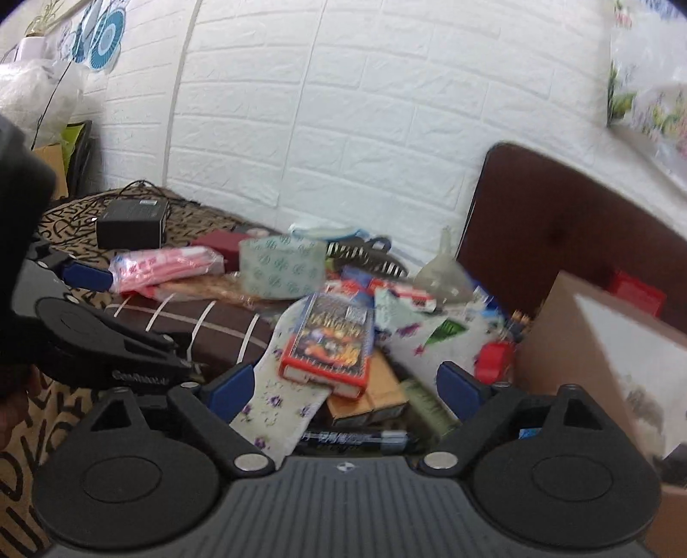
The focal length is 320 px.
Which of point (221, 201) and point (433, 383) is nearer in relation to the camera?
point (433, 383)

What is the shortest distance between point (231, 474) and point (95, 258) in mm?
363

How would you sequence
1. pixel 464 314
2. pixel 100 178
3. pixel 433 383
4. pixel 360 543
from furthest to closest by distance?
pixel 100 178, pixel 464 314, pixel 433 383, pixel 360 543

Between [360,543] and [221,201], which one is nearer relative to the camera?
[360,543]

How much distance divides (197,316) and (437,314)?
189 mm

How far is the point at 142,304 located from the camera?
0.645 ft

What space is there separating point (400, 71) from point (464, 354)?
38.0 centimetres

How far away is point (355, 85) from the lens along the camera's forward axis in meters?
0.388

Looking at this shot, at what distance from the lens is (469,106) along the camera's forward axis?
34.9 cm

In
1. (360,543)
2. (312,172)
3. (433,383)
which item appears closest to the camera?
(360,543)

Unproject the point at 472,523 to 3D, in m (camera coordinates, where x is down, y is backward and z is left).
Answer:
(0.038, -0.035, -0.020)

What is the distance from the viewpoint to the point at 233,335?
7.80 inches

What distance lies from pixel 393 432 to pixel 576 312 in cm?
15.4

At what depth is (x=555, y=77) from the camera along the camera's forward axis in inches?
11.15

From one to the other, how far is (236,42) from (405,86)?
12.52 inches

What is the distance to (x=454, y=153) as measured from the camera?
0.379 m

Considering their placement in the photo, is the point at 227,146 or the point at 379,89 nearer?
the point at 379,89

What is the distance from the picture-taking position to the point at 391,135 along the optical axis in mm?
399

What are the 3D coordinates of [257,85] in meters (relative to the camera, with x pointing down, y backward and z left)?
(-0.327, -0.428, 0.144)

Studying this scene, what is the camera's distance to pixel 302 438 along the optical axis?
0.548 feet

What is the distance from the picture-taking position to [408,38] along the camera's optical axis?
337 millimetres

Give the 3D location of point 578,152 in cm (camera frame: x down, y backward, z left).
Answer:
(-17.8, -30.9, -31.5)

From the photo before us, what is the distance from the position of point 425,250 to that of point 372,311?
23.6 cm
